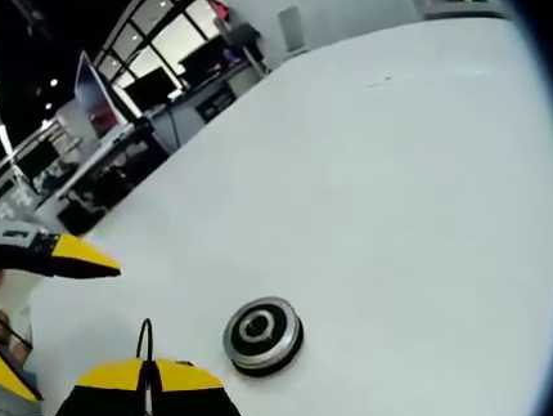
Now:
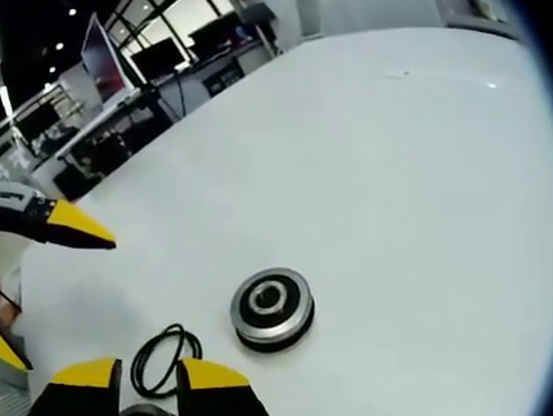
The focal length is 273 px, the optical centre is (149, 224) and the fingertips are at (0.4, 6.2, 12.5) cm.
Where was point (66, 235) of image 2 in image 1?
[71, 266]
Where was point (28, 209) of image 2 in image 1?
[33, 245]
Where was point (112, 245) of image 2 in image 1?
[117, 272]
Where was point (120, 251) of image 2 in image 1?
[125, 280]
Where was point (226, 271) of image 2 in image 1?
[221, 302]
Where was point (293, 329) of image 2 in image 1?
[282, 353]
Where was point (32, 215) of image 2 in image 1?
[38, 250]
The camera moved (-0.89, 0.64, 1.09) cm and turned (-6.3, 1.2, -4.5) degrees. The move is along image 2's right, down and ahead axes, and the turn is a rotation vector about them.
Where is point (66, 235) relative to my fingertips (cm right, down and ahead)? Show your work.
Same point in image 1: (71, 266)
Lens distortion: small
With the camera's turn undone = (71, 266) rotated by (6.3, -1.2, 4.5) degrees = (64, 229)
Disparity in y = 229 - 235 = -6 px, too small to triangulate
Depth by eye ≈ 17.3 cm
Right of the camera = (x - centre x) * depth / focal length = (66 - 149) * 17.3 / 273 = -5.3 cm
Down from the camera = (y - centre y) * depth / focal length = (235 - 224) * 17.3 / 273 = 0.7 cm
From the fingertips = (right, down, depth) - fingertips = (-5.3, 0.7, 17.3) - (0.4, 6.2, 12.5) = (-5.7, -5.5, 4.8) cm
Between the fingers? no
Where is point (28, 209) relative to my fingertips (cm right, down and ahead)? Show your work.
Same point in image 1: (33, 245)
Lens distortion: small
With the camera's turn undone = (33, 245) rotated by (6.3, -1.2, 4.5) degrees = (26, 206)
Disparity in y = 206 - 209 = -3 px, too small to triangulate
Depth by eye ≈ 17.7 cm
Right of the camera ≈ -8.4 cm
Down from the camera ≈ -1.0 cm
From the fingertips = (right, down, depth) - fingertips = (-8.4, -1.0, 17.7) - (0.4, 6.2, 12.5) = (-8.8, -7.2, 5.2) cm
Between the fingers? no
